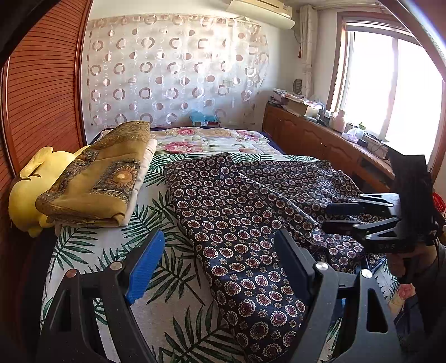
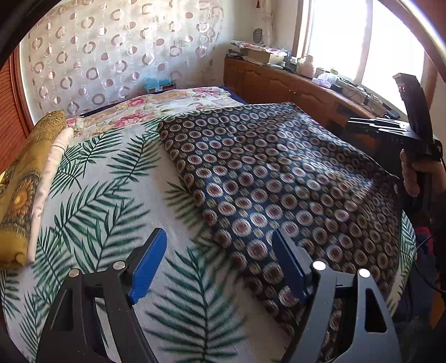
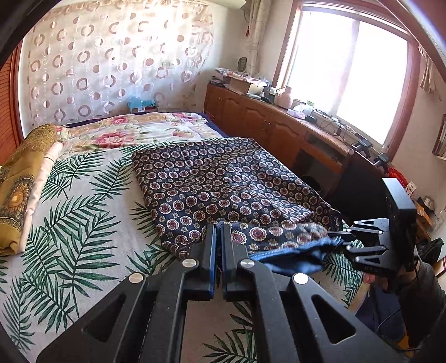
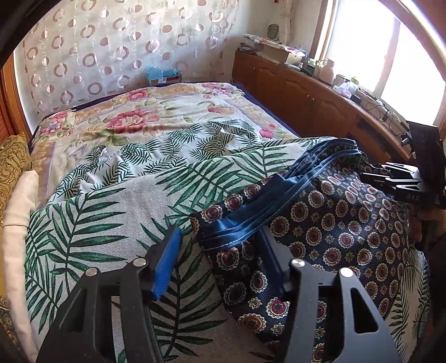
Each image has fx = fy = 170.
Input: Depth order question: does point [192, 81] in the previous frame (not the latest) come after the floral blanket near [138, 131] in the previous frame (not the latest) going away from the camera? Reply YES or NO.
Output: YES
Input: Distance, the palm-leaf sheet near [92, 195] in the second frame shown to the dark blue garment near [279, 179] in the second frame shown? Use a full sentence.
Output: The direct distance between the palm-leaf sheet near [92, 195] in the second frame shown and the dark blue garment near [279, 179] in the second frame shown works out to 0.216m.
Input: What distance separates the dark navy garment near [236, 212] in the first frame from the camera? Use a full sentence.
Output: The distance from the camera to the dark navy garment near [236, 212] in the first frame is 0.239m.
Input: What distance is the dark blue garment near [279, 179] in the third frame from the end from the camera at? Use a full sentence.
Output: Relative to the camera, the dark blue garment near [279, 179] in the third frame from the end sits at a depth of 0.178m.
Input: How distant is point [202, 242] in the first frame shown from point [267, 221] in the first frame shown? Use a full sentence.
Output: The 3D distance between point [267, 221] in the first frame shown and point [202, 242] in the first frame shown comes to 0.098m.
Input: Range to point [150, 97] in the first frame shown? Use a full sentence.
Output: Point [150, 97] in the first frame shown has a depth from the camera of 1.639m.
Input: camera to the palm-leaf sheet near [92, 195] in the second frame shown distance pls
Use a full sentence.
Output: The range from the camera to the palm-leaf sheet near [92, 195] in the second frame shown is 0.165m.
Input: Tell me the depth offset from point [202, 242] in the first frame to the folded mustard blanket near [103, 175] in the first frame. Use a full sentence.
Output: Along the optical axis, the folded mustard blanket near [103, 175] in the first frame is offset behind point [202, 242] in the first frame by 0.051m.
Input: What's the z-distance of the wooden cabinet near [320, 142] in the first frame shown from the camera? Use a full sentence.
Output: Relative to the camera, the wooden cabinet near [320, 142] in the first frame shown sits at a depth of 1.382m.
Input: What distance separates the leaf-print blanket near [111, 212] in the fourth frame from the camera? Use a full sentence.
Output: The depth of the leaf-print blanket near [111, 212] in the fourth frame is 0.124m.
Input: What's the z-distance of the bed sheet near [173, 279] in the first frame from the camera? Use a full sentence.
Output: The camera depth at the bed sheet near [173, 279] in the first frame is 0.165m.
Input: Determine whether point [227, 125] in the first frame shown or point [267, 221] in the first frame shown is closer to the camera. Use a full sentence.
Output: Looking at point [227, 125] in the first frame shown and point [267, 221] in the first frame shown, the camera sits closer to point [267, 221] in the first frame shown.
